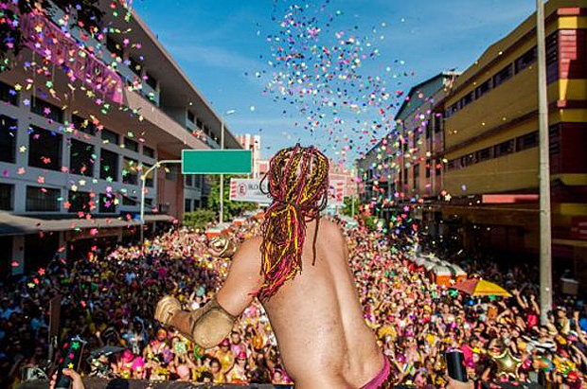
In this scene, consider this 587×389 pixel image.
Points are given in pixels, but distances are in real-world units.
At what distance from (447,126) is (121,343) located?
2637cm

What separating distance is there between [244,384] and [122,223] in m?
20.2

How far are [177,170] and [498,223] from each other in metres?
28.3

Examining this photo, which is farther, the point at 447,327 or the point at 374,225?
the point at 374,225

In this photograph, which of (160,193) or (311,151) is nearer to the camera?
(311,151)

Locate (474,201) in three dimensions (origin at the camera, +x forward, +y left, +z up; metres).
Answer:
(20.97, -8.92, -0.33)

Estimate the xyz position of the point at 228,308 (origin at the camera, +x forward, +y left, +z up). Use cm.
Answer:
(193, 29, -51)

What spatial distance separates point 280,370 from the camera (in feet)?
21.2

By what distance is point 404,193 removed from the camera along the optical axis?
38.7 meters

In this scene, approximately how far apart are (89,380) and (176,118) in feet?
122

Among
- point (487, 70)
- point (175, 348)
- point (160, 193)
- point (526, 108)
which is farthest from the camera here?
point (160, 193)

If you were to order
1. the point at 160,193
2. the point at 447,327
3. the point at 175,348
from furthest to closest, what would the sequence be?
the point at 160,193 → the point at 447,327 → the point at 175,348

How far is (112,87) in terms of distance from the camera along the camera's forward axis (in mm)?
18047

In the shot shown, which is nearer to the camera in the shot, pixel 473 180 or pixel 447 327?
pixel 447 327

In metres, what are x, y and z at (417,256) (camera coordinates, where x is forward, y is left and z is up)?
(18.52, -5.37, -2.67)

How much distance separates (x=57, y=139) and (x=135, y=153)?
9473 millimetres

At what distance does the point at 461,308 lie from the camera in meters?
10.4

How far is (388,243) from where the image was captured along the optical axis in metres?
22.8

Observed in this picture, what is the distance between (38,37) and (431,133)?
88.8 feet

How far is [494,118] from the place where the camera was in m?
21.7

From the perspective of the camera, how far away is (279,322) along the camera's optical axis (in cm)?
192

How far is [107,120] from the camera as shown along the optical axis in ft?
75.6

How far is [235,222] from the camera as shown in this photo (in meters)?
36.2
